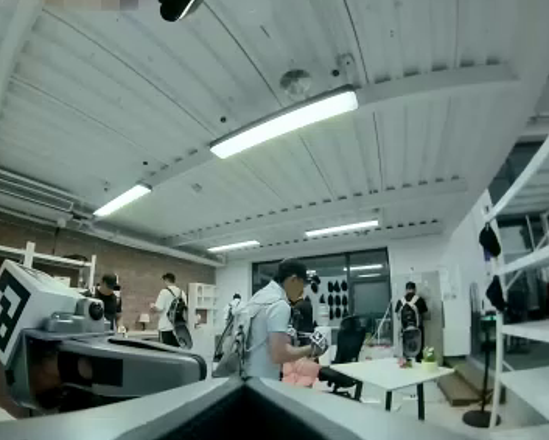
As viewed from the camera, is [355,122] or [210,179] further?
[210,179]

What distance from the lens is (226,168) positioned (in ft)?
9.120

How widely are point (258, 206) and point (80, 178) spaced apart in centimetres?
262.5

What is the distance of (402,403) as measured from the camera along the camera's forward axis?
2164mm

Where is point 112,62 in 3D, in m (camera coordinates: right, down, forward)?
(-1.087, -1.178, 1.334)

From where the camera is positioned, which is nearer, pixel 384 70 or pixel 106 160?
pixel 384 70

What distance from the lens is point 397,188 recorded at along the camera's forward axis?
3325 mm

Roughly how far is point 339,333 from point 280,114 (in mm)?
2275

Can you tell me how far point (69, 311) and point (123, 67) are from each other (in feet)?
6.420

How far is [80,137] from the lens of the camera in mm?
1889

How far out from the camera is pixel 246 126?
173.2cm

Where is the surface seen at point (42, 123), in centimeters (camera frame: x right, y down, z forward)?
(-212.0, -103.9, 158.5)

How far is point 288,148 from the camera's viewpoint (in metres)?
2.522

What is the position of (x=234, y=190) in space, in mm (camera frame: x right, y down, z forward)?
(-557, -421, 3278)

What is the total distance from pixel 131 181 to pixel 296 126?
225.9 centimetres

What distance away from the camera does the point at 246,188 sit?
10.673 feet

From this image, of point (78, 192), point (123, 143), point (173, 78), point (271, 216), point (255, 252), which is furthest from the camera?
point (255, 252)

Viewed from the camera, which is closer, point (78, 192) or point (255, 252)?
point (78, 192)

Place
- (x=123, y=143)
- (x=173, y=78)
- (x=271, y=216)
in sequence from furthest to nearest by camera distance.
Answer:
(x=271, y=216) → (x=123, y=143) → (x=173, y=78)

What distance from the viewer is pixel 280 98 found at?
190.2 cm

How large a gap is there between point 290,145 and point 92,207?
325.6 cm

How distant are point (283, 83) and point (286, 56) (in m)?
0.381

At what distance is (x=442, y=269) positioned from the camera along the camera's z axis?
401.8 centimetres
